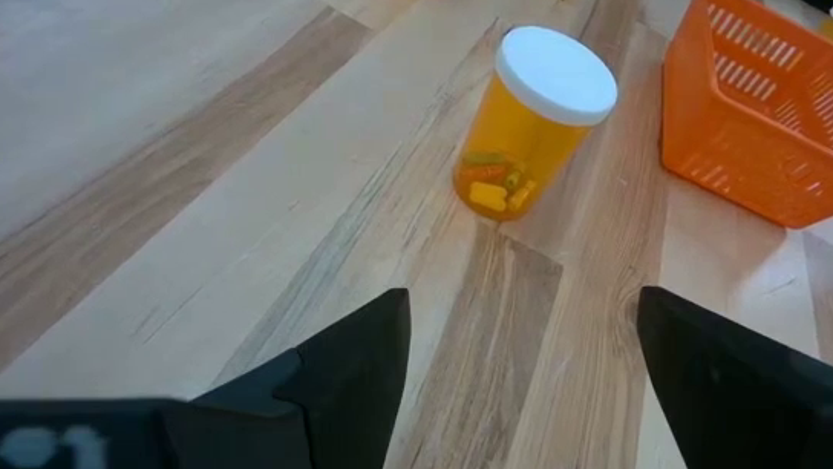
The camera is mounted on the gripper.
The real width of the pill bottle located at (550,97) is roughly 1.5 inches.
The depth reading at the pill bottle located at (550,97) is 6.3 inches.
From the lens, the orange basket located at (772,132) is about 9.2 inches away.
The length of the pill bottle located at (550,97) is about 3.0 inches.
